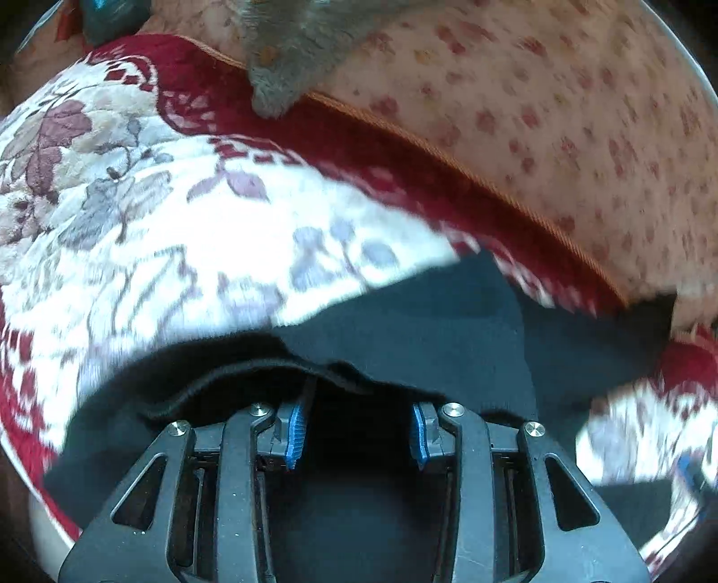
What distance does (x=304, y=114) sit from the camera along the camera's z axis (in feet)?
0.874

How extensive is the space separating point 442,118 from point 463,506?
0.324 meters

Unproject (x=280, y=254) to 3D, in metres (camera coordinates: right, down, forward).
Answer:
(-0.047, -0.024, 0.167)

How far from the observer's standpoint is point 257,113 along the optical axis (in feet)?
0.863

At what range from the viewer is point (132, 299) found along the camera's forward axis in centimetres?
12.8

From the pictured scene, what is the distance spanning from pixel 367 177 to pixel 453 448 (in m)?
0.244

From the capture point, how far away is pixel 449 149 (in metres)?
0.263

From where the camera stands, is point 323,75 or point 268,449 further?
point 323,75

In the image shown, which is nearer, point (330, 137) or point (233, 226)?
point (233, 226)

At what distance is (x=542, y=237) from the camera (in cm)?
26.9

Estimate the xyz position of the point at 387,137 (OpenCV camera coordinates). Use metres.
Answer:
(0.036, -0.173, 0.268)

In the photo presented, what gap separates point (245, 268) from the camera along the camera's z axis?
0.509 ft

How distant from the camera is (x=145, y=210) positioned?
17.1 cm

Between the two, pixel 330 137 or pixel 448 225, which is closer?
pixel 448 225

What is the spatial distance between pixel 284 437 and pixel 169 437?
0.037 meters

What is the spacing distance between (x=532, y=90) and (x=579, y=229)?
18.0 cm

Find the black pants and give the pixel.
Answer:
(404, 323)

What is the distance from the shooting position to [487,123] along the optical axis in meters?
0.238
